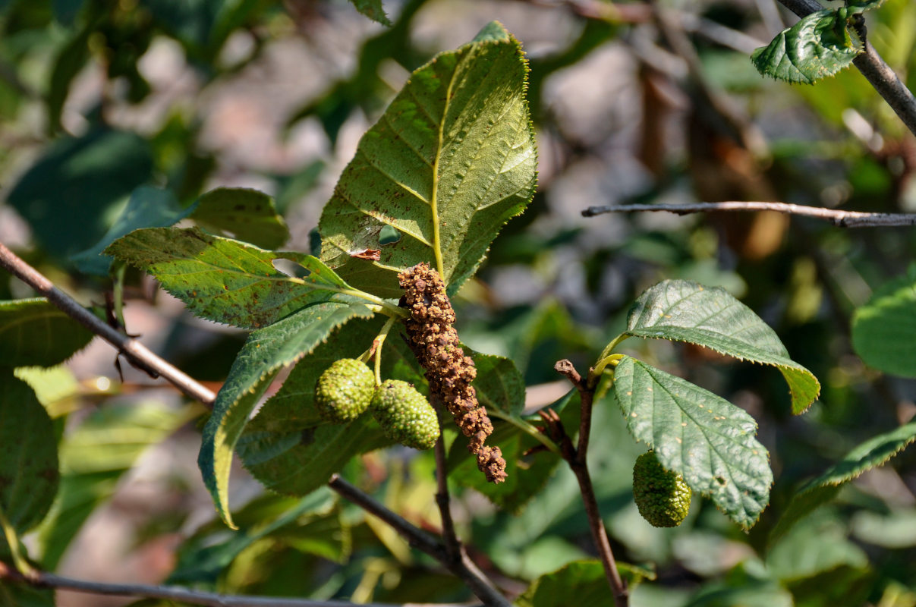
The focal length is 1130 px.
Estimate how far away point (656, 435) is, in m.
0.211
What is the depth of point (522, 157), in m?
0.232
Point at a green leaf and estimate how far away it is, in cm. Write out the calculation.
Location: (438, 168)
Edge pixels: (357, 287), (520, 48)
Apparent size = √((520 − 357)² + (287 − 48)²) = 289 px
True size ≈ 5.9 cm
Distance = focal length × true size ÷ apparent size = 1130 × 5.9 ÷ 289 = 23.1 cm
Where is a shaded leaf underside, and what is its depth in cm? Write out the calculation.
Location: (228, 275)
Edge pixels: (107, 248), (354, 300)
Apparent size = √((354 − 107)² + (300 − 248)²) = 252 px
True size ≈ 5.2 cm
Distance = focal length × true size ÷ apparent size = 1130 × 5.2 ÷ 252 = 23.3 cm
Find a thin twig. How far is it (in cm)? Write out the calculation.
Location: (445, 504)
Edge pixels: (439, 435), (452, 559)
Apparent size = √((452 − 439)² + (559 − 435)²) = 125 px
True size ≈ 2.8 cm
Distance = focal length × true size ÷ apparent size = 1130 × 2.8 ÷ 125 = 25.3 cm
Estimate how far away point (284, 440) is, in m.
0.249
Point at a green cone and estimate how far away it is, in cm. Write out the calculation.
Location: (659, 492)
Edge pixels: (640, 456), (677, 525)
Apparent size = √((677 − 640)² + (525 − 456)²) = 78 px
True size ≈ 1.5 cm
Distance = focal length × true size ÷ apparent size = 1130 × 1.5 ÷ 78 = 21.7 cm
